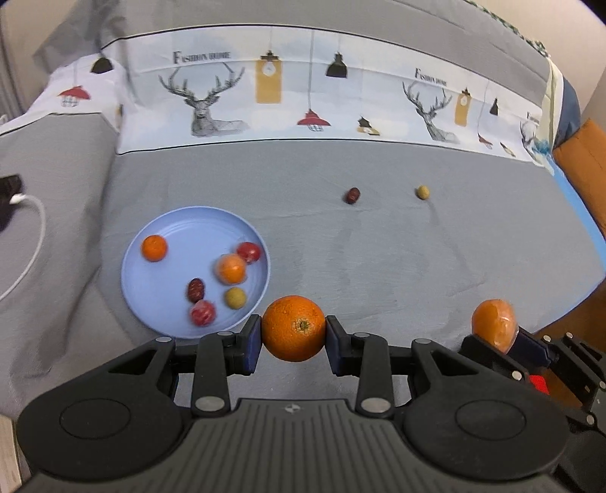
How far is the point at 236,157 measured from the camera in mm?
502

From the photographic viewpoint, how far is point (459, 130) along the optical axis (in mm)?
715

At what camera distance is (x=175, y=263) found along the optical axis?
0.355 meters

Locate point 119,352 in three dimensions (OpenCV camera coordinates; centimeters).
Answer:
(-19.8, 11.2, 25.9)

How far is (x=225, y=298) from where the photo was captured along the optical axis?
33.4cm

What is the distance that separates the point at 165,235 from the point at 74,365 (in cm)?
22.2

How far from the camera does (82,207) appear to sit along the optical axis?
275mm

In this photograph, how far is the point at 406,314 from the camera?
37.1 cm

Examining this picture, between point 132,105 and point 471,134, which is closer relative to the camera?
point 132,105

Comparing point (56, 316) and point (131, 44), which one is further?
point (131, 44)

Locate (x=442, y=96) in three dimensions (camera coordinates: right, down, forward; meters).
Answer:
(0.436, -0.463, 0.657)

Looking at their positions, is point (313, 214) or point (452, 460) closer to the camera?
point (452, 460)

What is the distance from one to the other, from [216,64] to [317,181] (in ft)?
1.165

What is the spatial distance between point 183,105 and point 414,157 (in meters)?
0.541

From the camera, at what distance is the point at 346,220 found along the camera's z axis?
45.4 centimetres

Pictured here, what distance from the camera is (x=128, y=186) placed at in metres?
0.421

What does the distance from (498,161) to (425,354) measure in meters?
0.914

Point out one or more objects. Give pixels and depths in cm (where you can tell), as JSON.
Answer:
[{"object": "orange cushion", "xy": [583, 159]}, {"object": "dark red date", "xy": [352, 195], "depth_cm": 47.1}, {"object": "small yellow-green fruit", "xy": [422, 192], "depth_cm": 51.3}, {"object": "light blue plate", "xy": [178, 231], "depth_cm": 37.9}, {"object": "white cable", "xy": [42, 224]}]
